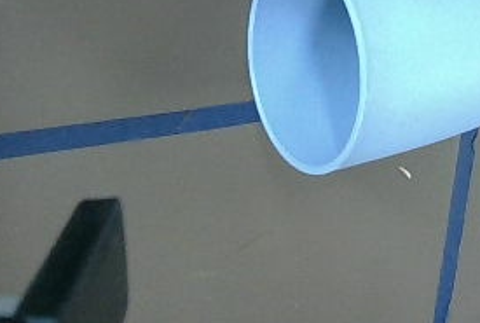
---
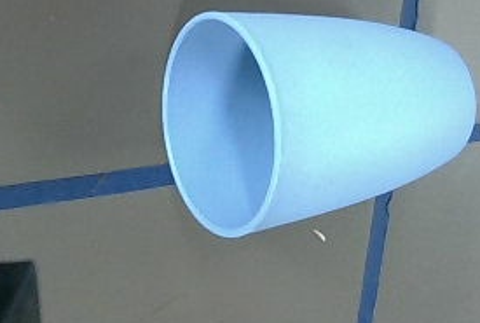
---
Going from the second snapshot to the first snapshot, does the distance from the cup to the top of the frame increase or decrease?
Decrease
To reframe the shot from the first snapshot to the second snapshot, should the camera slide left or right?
Right
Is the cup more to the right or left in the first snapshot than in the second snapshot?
Right
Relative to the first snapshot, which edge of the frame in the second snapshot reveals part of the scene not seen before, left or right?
Right
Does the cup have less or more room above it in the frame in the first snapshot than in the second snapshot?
Less
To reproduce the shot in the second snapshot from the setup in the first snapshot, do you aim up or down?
Up
